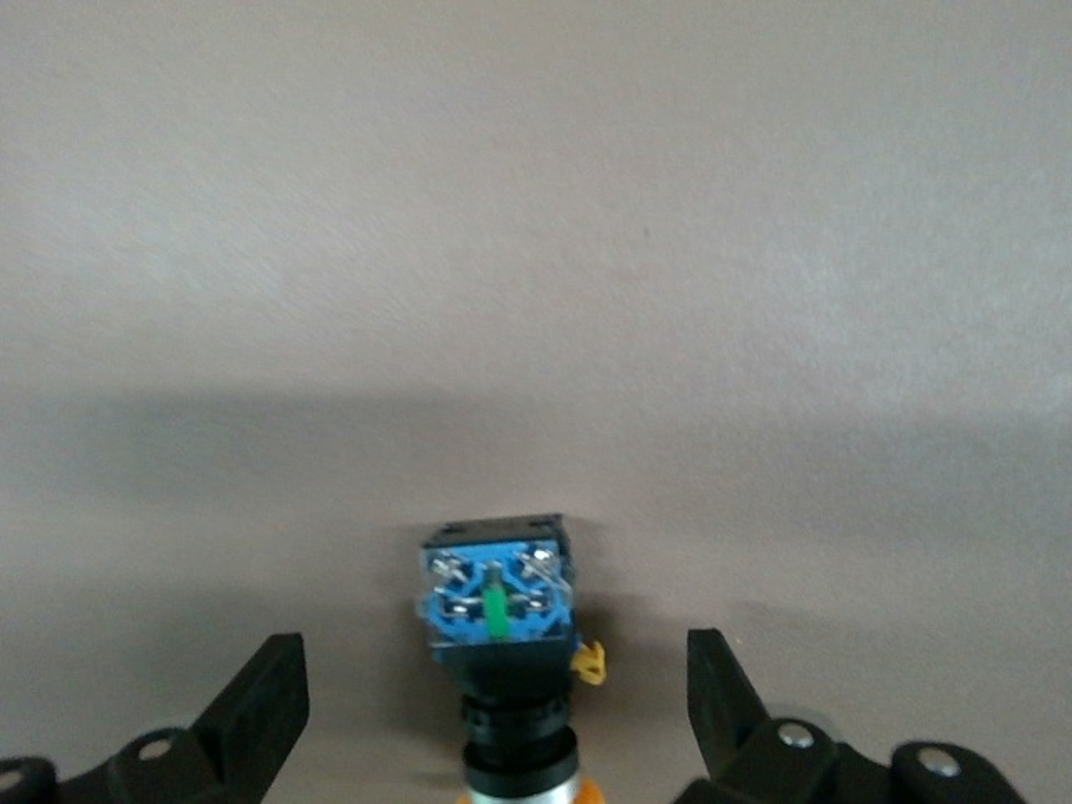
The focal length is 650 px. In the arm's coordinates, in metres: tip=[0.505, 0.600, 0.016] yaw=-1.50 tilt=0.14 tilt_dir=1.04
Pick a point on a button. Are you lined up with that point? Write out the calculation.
Button: at (501, 628)
Going straight down, the gripper lands at: (497, 640)
Error right in the picture ≈ 0.004 m
Error up in the picture ≈ 0.008 m
Picture right, in the arm's axes = (cos(yaw), sin(yaw)) = (cos(-1.50), sin(-1.50)) = (0.071, -0.997)
Picture up, in the arm's axes = (-sin(yaw), cos(yaw)) = (0.997, 0.071)
Move = error right × picture right + error up × picture up = 0.004 × (0.071, -0.997) + 0.008 × (0.997, 0.071) = (0.008, -0.003) m
Target = tip + move = (0.505, 0.600) + (0.008, -0.003) = (0.513, 0.597) m
Distance to move = √(0.008² + (-0.003)²) = 0.009 m
Lined up (within 0.02 m)? 0.009 < 0.02, so yes
